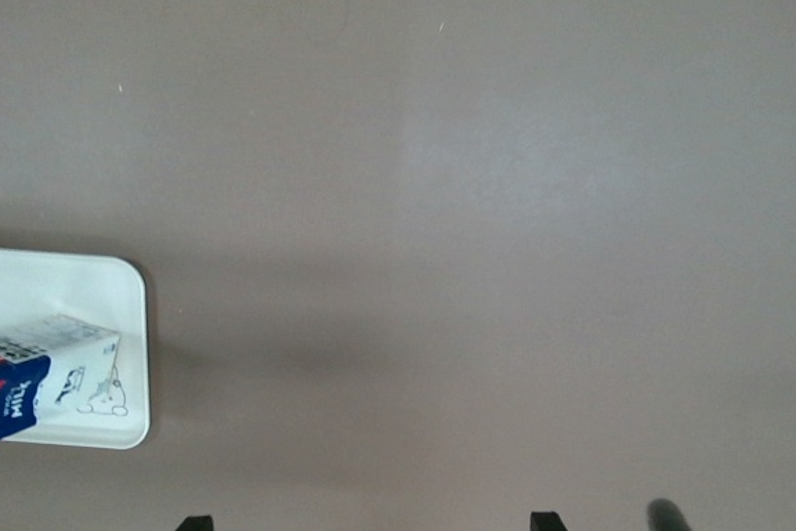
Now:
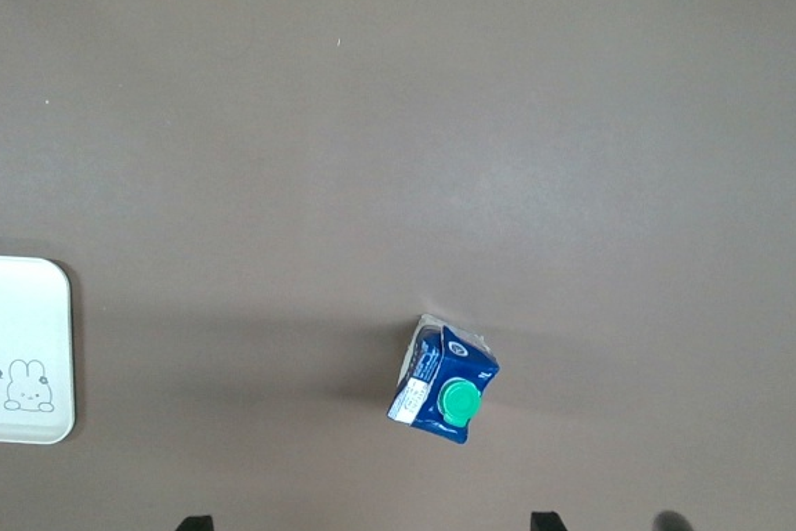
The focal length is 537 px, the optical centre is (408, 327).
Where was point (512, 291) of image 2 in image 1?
[612, 298]
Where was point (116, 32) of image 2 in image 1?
[196, 12]
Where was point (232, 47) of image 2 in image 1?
[323, 30]
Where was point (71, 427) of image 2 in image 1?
[146, 431]
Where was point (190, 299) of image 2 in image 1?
[271, 301]
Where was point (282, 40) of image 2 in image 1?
[378, 23]
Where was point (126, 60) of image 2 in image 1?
[206, 43]
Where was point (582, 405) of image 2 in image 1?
[677, 416]
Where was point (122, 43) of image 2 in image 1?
[202, 24]
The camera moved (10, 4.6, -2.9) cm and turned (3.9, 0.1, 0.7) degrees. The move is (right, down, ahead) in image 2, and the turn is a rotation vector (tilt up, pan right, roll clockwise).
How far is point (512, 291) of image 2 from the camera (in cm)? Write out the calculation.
In image 1: (612, 298)
Lens distortion: small
With the camera's turn undone = (612, 298) rotated by (-3.9, -0.1, -0.7) degrees = (610, 332)
Parallax in x = 610 − 512 = 98 px
Pixels from centre = 610 − 408 = 202 px
Depth = (focal length × move right − pixels from centre × move ahead) ÷ parallax = (537 × 10 − 202 × (-2.9)) ÷ 98 = (5370 − (-585.8)) ÷ 98 = 5955.8 ÷ 98 = 60.8 cm
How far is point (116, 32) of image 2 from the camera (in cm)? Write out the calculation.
In image 1: (196, 12)
Lens distortion: small
With the camera's turn undone = (196, 12) rotated by (-3.9, -0.1, -0.7) degrees = (199, 62)
Parallax in x = 199 − 116 = 83 px
Pixels from centre = 199 − 408 = -209 px
Depth = (focal length × move right − pixels from centre × move ahead) ÷ parallax = (537 × 10 − (-209) × (-2.9)) ÷ 83 = (5370 − 606.1) ÷ 83 = 4763.9 ÷ 83 = 57.4 cm
